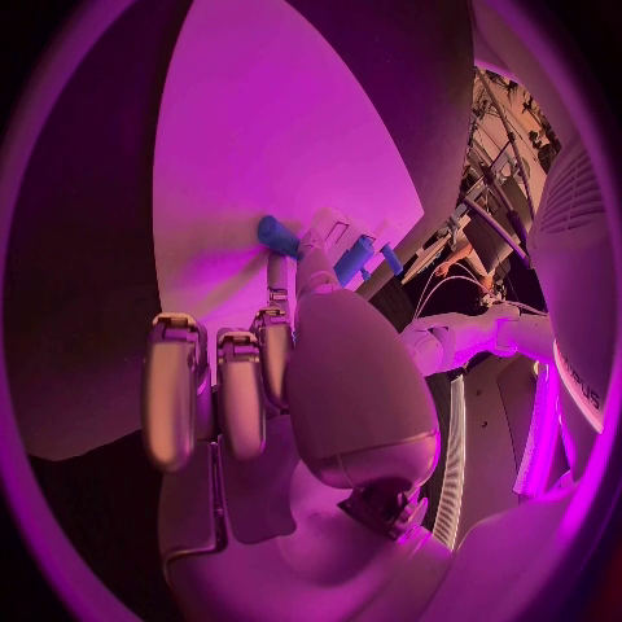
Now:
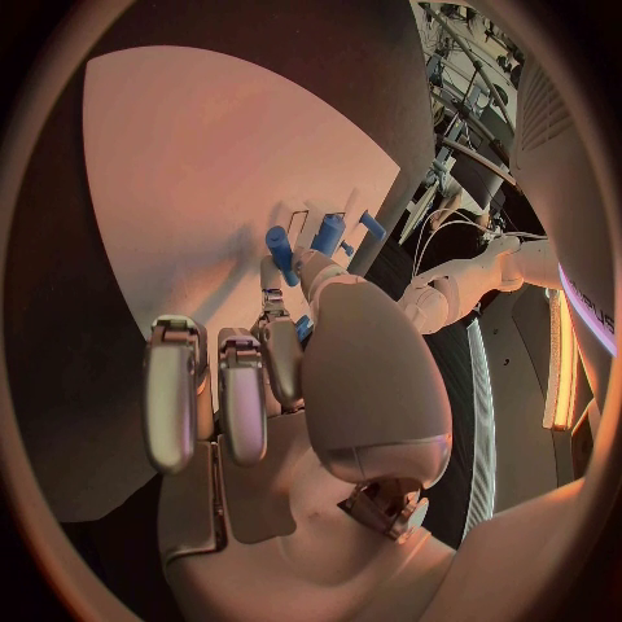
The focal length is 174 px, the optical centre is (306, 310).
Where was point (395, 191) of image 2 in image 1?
[414, 233]
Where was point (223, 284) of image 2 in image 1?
[251, 267]
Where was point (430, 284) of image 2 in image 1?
[430, 330]
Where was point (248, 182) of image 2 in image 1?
[307, 175]
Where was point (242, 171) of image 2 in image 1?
[306, 163]
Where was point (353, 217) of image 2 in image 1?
[378, 245]
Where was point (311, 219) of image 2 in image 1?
[348, 234]
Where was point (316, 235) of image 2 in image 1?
[347, 251]
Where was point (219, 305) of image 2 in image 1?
[241, 287]
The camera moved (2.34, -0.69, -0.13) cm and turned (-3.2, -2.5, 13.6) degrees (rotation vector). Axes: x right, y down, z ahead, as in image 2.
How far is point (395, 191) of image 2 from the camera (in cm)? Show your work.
Match in image 1: (414, 233)
Lens distortion: too large to triangulate
Depth ≈ 32.7 cm
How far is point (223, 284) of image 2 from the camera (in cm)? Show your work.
Match in image 1: (251, 267)
Lens distortion: too large to triangulate
Depth ≈ 12.5 cm
